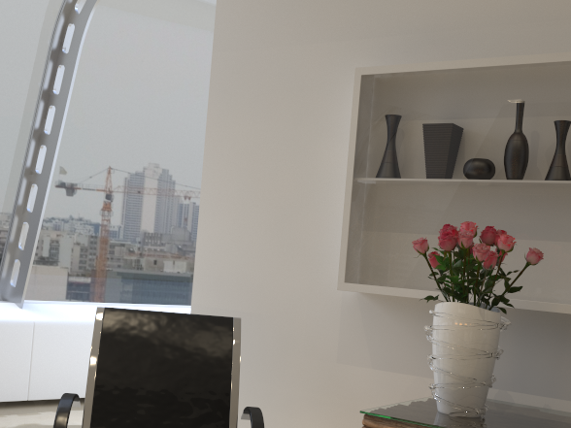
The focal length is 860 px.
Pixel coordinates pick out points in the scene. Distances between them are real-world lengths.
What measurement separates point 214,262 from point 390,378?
3.44 feet

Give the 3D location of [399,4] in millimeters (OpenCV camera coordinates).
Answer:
(477, -884, 3730)

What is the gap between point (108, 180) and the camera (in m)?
6.76

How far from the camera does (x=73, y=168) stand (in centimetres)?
652

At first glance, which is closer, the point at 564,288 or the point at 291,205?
the point at 564,288

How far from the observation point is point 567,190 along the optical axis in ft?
10.2

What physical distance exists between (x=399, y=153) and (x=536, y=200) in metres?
0.57

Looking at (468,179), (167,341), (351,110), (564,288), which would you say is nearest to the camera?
(564,288)

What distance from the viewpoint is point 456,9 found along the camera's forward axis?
11.8 ft

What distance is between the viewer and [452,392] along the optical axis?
2870 mm

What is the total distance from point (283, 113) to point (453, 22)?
86cm

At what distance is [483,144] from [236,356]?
51.3 inches

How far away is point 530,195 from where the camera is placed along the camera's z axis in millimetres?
3190

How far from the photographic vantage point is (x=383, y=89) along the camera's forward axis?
3544 mm

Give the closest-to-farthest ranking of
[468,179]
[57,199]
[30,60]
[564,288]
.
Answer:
[564,288]
[468,179]
[30,60]
[57,199]

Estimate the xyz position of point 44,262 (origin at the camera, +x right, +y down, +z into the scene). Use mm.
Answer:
(-1883, 378, 6589)

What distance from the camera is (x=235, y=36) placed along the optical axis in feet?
13.7

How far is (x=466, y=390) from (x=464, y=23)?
1523mm

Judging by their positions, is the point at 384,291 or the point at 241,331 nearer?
the point at 384,291

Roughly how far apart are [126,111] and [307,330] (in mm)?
3420

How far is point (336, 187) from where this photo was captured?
3.81 metres

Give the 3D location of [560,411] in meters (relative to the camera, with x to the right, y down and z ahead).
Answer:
(0.99, 0.72, 3.19)

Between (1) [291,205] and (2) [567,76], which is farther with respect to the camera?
(1) [291,205]
